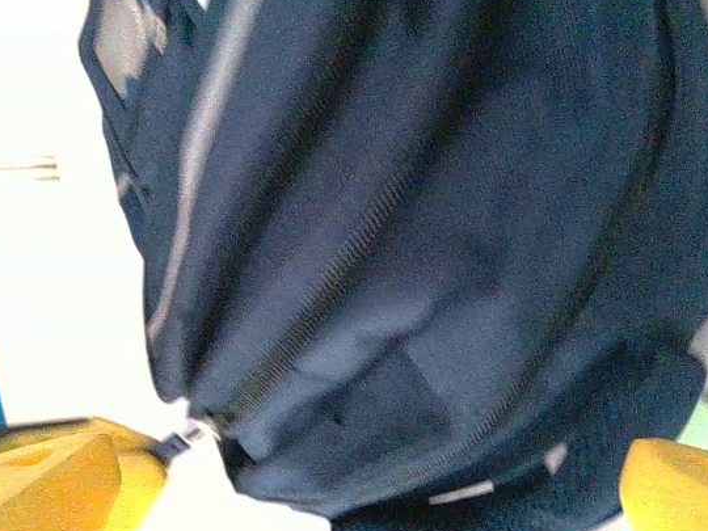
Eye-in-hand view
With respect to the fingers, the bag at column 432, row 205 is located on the right.
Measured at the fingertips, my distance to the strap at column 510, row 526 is 88 mm.
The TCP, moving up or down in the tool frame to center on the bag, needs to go 31 mm up.
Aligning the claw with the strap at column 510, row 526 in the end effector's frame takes 43 mm right and 67 mm down.
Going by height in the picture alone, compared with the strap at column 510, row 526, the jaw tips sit higher.
